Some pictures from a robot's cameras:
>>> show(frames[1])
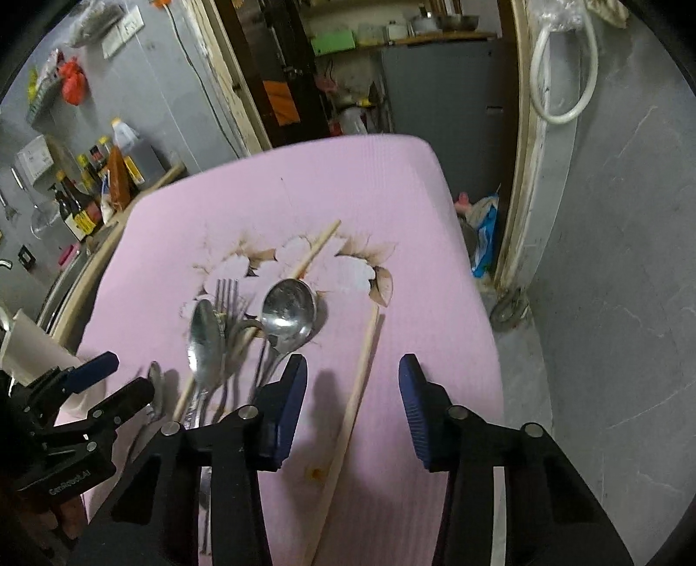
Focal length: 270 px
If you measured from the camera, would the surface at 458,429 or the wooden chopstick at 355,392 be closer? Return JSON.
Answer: {"value": "surface at 458,429"}
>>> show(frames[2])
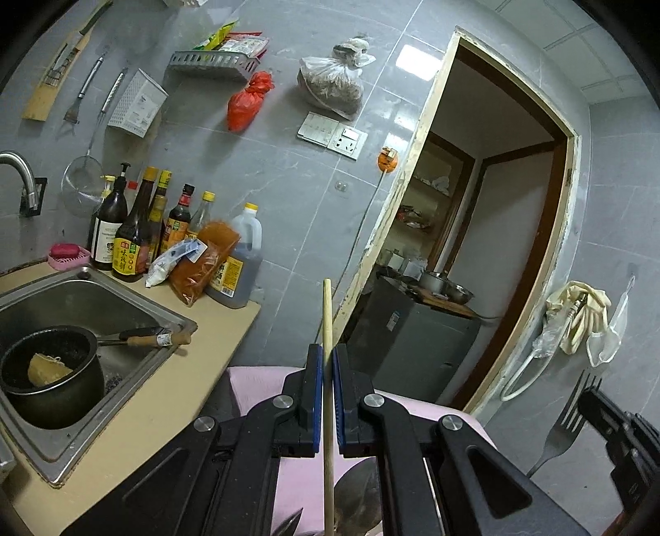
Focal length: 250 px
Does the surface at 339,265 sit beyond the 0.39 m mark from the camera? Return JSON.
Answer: {"value": true}
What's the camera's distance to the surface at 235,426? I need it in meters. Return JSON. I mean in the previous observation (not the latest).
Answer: {"value_m": 0.070}
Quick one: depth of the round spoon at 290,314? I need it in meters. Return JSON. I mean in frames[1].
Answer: {"value_m": 0.158}
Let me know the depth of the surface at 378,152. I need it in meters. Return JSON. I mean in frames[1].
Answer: {"value_m": 0.280}
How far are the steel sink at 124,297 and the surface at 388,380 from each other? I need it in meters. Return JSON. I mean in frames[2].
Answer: {"value_m": 1.194}
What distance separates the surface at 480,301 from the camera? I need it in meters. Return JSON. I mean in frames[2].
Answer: {"value_m": 1.316}
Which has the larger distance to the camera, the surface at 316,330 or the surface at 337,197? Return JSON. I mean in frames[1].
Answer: {"value": "surface at 337,197"}
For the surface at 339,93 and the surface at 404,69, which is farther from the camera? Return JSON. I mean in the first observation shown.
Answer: {"value": "surface at 339,93"}
